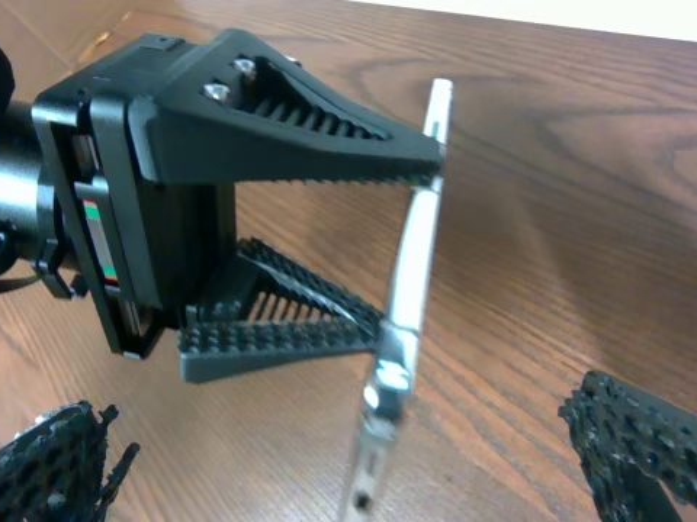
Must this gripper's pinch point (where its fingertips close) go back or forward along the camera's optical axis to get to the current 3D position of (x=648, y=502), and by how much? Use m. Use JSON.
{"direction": "back", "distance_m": 0.027}

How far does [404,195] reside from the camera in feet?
1.29

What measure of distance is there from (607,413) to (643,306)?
0.816ft

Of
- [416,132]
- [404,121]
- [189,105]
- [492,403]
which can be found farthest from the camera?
[404,121]

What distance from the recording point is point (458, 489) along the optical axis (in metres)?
0.28

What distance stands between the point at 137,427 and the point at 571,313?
0.34 meters

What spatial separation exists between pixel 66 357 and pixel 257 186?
0.25 m

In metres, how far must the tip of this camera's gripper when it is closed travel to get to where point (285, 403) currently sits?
0.26

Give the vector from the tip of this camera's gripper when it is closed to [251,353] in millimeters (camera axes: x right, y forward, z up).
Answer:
(-29, 72, 1)

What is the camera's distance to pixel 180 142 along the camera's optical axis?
0.356 feet

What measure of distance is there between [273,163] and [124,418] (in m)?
0.36

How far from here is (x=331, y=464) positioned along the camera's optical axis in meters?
0.31

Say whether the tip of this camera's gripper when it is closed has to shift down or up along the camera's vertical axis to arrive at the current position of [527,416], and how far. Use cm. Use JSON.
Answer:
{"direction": "down", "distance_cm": 5.8}

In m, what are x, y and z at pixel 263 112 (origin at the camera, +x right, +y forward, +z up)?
(-0.024, 0.131, 0.042)

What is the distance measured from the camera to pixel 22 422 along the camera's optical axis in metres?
0.42

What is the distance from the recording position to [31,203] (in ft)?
0.44

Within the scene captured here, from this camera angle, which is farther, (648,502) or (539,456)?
(539,456)

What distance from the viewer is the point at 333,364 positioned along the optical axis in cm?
34.4

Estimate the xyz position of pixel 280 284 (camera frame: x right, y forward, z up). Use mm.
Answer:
(-28, 196, -10)

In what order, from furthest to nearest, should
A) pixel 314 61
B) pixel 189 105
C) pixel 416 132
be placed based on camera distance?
pixel 314 61, pixel 416 132, pixel 189 105

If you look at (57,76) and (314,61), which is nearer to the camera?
(314,61)

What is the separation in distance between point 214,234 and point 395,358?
0.12 m

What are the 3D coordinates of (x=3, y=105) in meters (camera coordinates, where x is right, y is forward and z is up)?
(-0.112, 0.145, 0.051)

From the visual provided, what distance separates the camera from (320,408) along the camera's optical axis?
1.091 ft

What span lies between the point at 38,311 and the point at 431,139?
51.2 cm

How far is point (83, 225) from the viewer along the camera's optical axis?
0.423 feet

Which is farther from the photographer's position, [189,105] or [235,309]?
[235,309]
